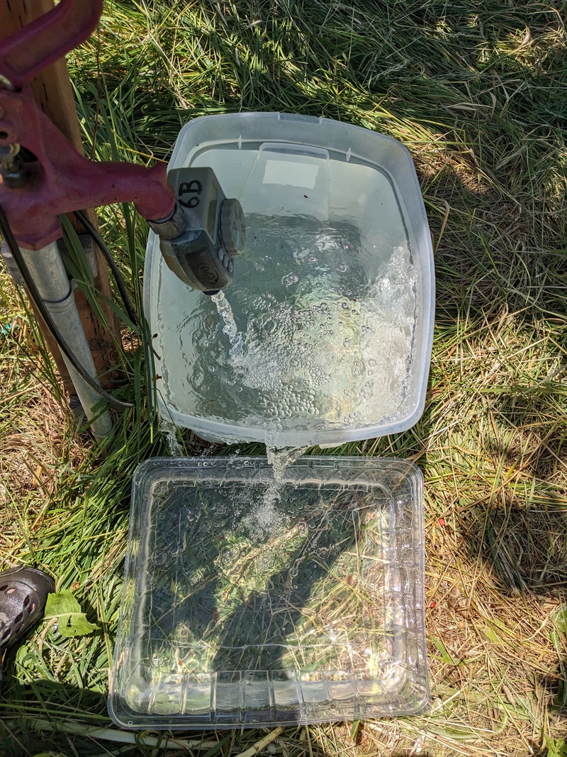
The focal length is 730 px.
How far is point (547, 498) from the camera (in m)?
1.068
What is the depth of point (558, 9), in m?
1.334
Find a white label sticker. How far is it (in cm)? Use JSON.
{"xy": [291, 173], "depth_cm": 107.8}
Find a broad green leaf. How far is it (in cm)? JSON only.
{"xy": [67, 614], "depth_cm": 95.0}
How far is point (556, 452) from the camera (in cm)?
108.9
